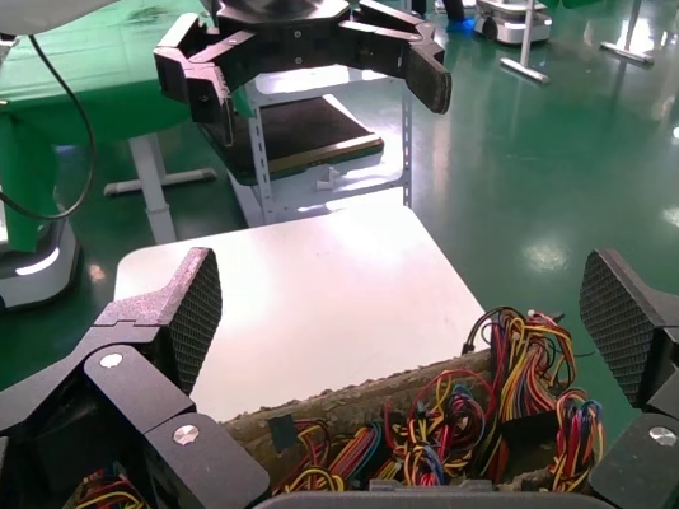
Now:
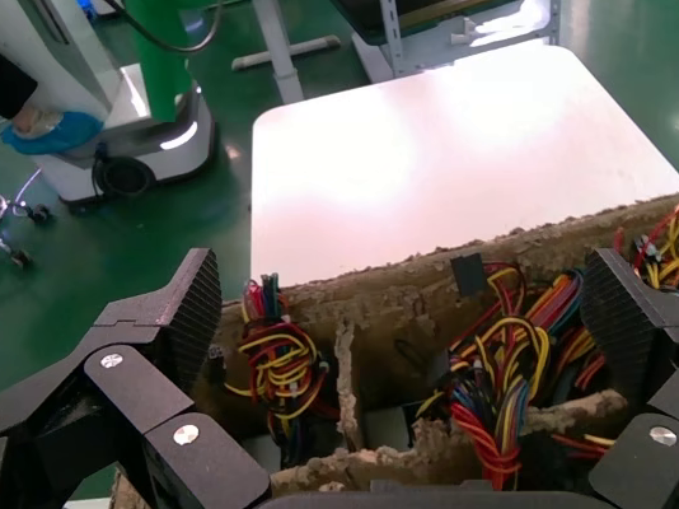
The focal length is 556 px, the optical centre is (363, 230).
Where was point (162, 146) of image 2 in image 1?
[17, 272]
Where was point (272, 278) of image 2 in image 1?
hidden
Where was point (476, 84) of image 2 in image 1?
[330, 235]
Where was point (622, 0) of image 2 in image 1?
[467, 155]
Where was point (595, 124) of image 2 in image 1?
[428, 275]
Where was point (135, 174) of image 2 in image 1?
out of view
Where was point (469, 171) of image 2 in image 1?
[319, 316]
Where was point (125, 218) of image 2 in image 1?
out of view
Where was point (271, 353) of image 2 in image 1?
out of view
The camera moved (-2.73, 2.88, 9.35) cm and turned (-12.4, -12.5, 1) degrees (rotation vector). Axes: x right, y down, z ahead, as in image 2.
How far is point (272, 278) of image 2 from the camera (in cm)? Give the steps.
Same point in image 1: hidden, so can't triangulate
Estimated depth ≈ 31.8 cm
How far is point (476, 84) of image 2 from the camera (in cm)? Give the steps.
Same point in image 1: (330, 235)
Lens distortion: small
With the camera's turn undone = (330, 235) rotated by (12.4, 12.5, -1) degrees = (452, 111)
Parallax in y = 111 − 84 = 27 px
Pixels from centre = 111 − 230 = -119 px
Depth = (focal length × move down − pixels from centre × move ahead) / parallax = (556 × 2.88 − (-119) × 9.35) / 27 = (1601.28 − (-1112.65)) / 27 = 2713.93 / 27 = 100.5 cm
